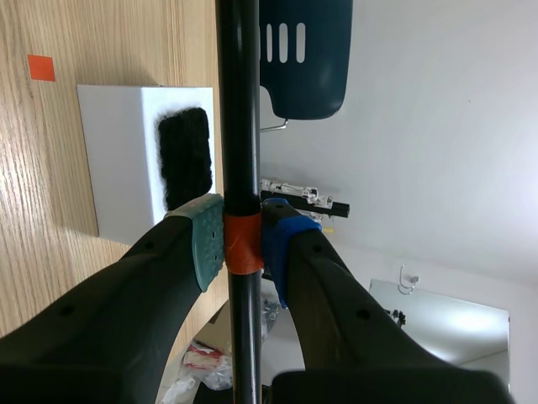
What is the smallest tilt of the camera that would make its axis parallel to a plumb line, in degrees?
68 deg.
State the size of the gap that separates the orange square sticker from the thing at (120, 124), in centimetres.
2.0 centimeters.
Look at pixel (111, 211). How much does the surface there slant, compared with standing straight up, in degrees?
0 deg.
